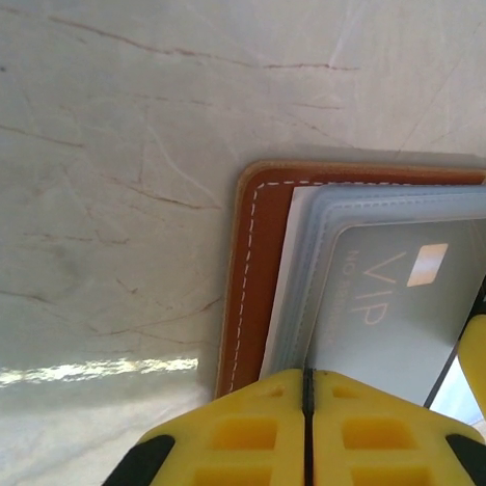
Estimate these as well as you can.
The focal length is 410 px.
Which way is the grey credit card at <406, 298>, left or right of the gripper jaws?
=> right
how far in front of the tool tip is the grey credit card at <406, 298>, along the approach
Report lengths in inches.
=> 0.6
